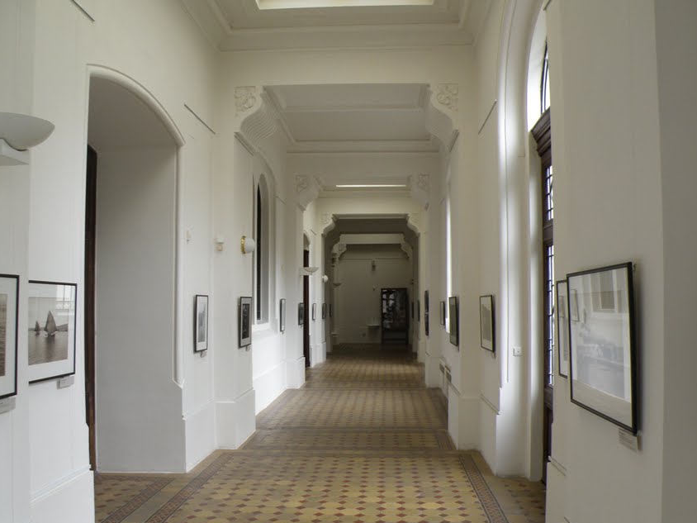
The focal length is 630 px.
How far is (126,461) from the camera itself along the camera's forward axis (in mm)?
7498

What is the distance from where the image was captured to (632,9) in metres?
2.85

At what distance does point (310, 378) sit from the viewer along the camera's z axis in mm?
17010

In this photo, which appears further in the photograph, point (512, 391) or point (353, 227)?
point (353, 227)

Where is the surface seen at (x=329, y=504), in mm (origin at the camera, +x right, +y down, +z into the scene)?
(-198, 2475, 6409)

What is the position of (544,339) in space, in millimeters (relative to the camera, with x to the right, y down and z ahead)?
(2118, 848, 6822)

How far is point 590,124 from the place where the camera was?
3437mm

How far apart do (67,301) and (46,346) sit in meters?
0.40

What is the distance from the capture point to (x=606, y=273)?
3.07 meters

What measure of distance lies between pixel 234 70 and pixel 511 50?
13.4ft

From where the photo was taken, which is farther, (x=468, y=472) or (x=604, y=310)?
(x=468, y=472)

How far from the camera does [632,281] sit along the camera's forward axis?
9.17 feet

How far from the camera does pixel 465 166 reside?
881 centimetres

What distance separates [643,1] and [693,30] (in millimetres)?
257

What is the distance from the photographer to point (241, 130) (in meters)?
9.19

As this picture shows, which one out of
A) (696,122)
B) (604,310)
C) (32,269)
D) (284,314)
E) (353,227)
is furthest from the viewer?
(353,227)

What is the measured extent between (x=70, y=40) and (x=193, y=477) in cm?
482

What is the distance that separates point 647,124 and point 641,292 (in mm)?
727

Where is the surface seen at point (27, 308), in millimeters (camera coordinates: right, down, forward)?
(-2071, 305, 4105)

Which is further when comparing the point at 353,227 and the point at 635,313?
the point at 353,227

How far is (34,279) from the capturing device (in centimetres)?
454

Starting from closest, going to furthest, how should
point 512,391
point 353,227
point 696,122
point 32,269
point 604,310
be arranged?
point 696,122
point 604,310
point 32,269
point 512,391
point 353,227

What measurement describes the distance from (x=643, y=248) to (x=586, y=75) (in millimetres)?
1188
